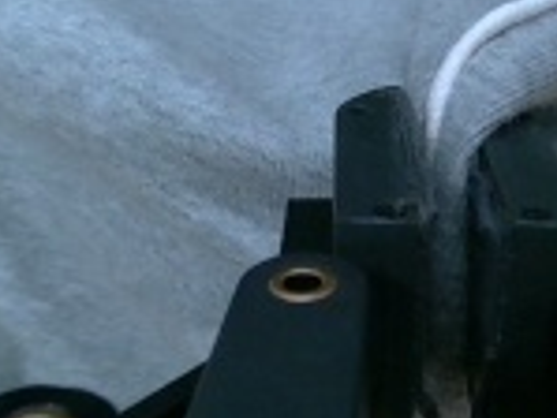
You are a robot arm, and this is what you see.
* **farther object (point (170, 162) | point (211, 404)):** Point (170, 162)
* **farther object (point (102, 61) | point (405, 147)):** Point (102, 61)
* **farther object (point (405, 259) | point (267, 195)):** Point (267, 195)
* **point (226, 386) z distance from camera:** 6 centimeters
